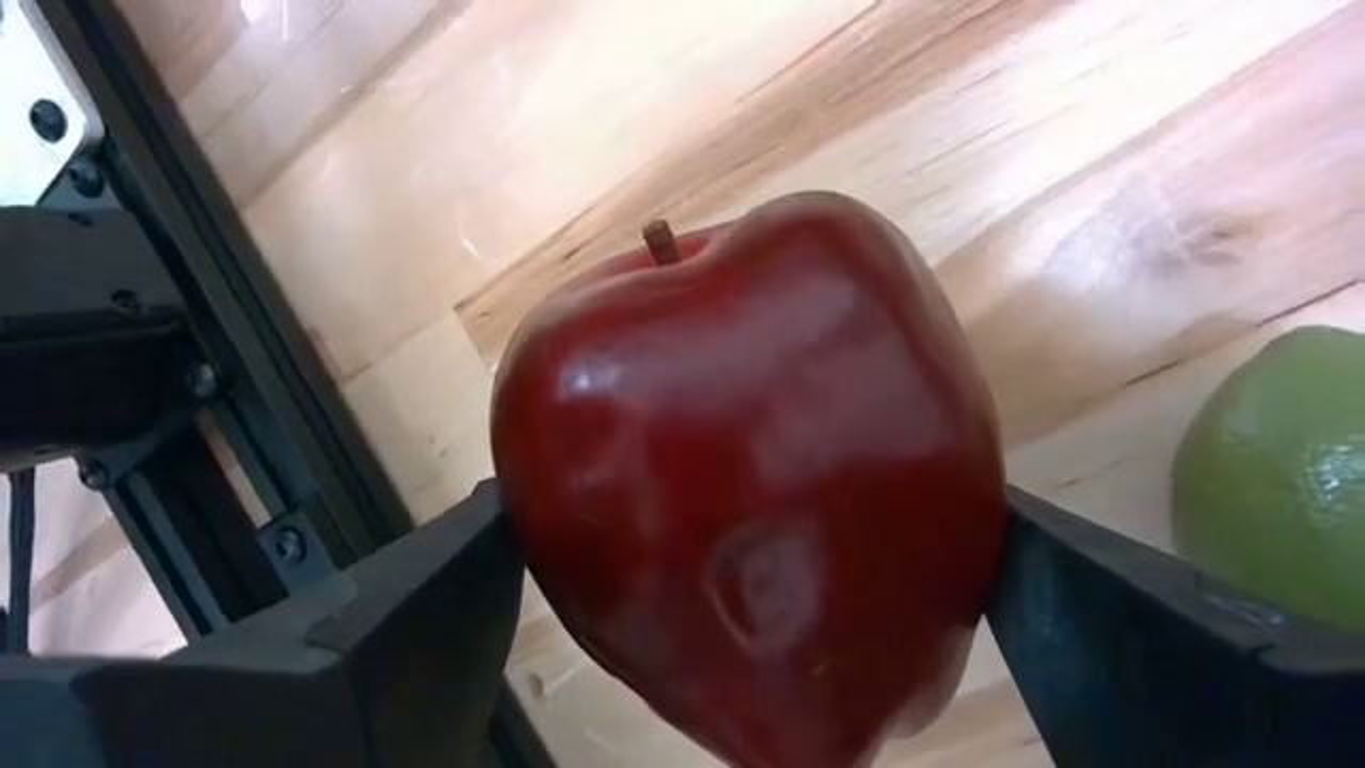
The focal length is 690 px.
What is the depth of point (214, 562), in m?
0.19
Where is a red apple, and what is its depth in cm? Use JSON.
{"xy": [745, 481], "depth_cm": 7.9}
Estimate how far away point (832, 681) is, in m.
0.09
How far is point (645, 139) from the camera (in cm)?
14.4
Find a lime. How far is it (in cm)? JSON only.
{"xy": [1276, 502], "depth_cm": 9.2}
